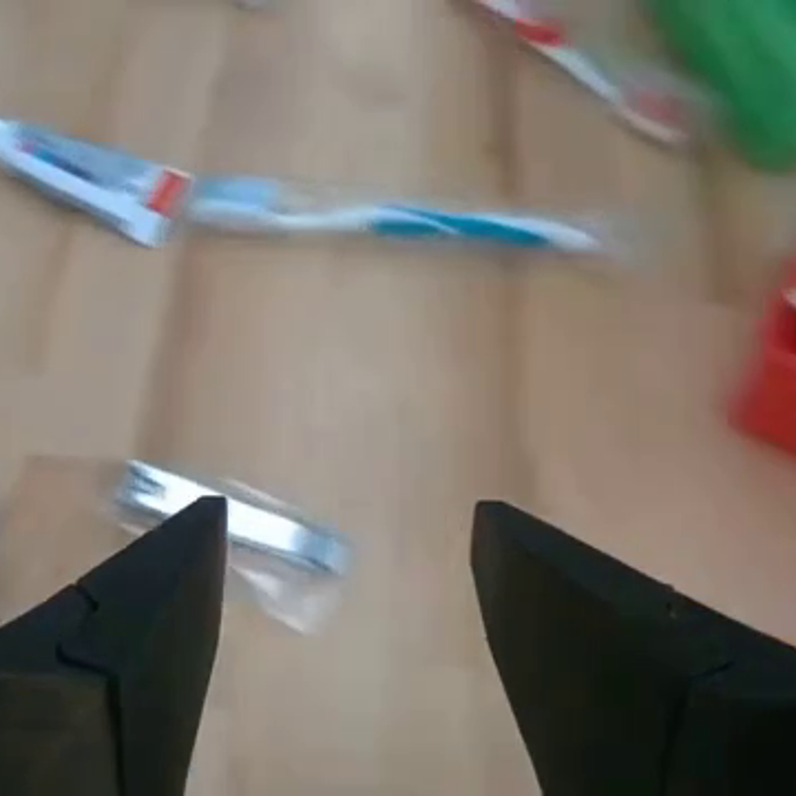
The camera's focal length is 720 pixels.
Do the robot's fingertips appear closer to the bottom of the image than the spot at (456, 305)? Yes.
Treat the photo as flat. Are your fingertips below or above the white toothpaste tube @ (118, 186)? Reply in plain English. The fingertips appear below the white toothpaste tube @ (118, 186) in the photo.
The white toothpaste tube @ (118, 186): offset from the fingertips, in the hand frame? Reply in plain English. To get to the white toothpaste tube @ (118, 186): 8.7 centimeters left, 3.4 centimeters up and 21.8 centimeters forward.
